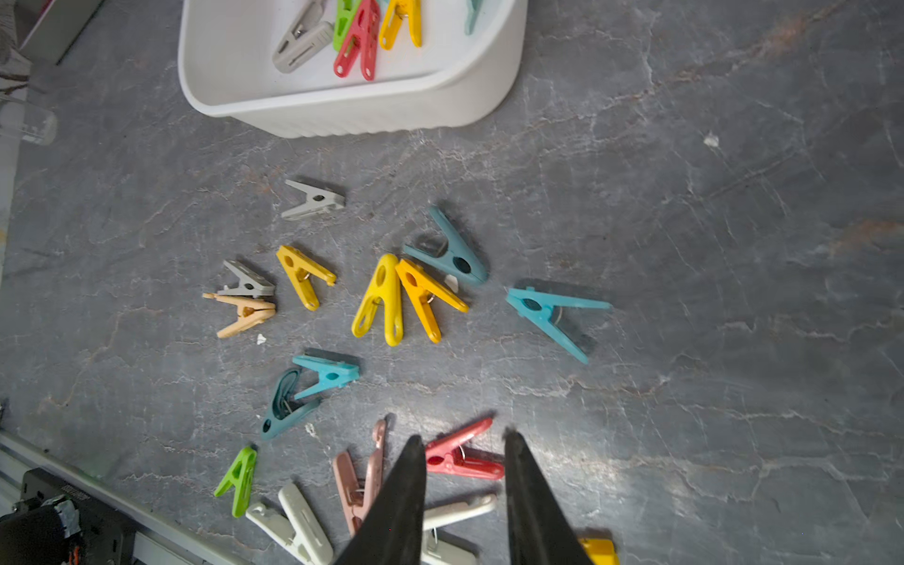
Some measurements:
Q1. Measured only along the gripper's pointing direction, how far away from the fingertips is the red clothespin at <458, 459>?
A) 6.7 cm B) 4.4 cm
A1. A

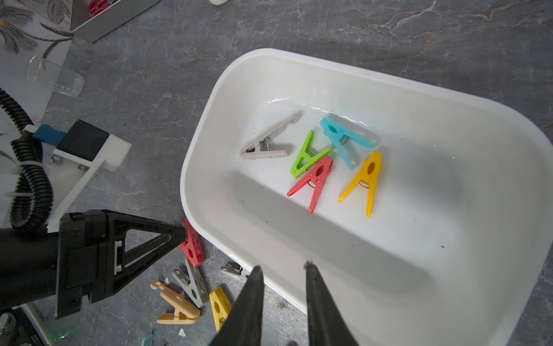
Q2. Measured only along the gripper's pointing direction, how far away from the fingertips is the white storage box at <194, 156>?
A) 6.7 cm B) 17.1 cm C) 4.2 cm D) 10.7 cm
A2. D

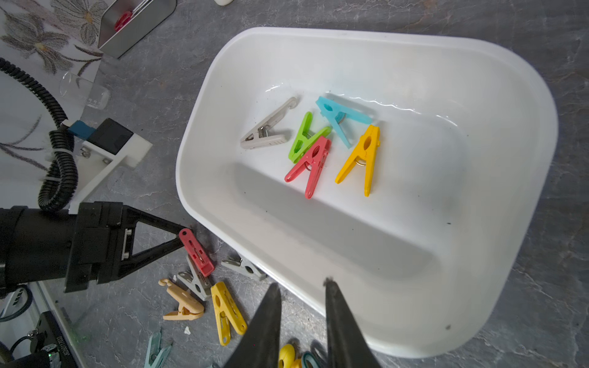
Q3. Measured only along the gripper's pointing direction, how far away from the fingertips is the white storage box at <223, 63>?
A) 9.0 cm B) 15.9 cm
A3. B

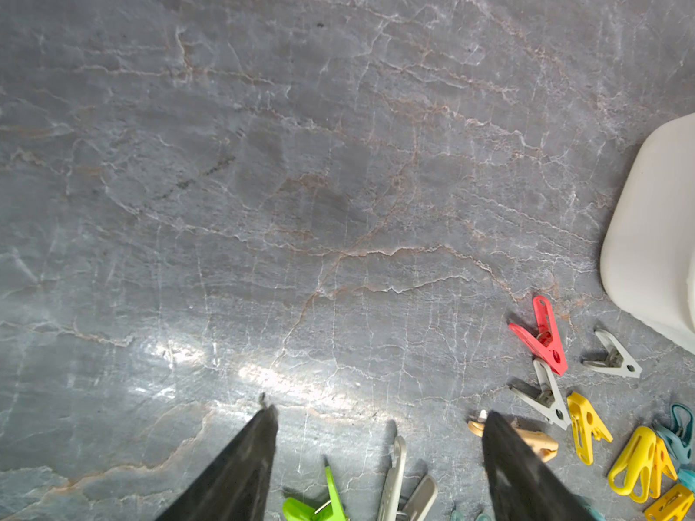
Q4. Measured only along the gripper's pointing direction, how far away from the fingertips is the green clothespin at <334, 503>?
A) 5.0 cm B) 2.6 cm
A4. B

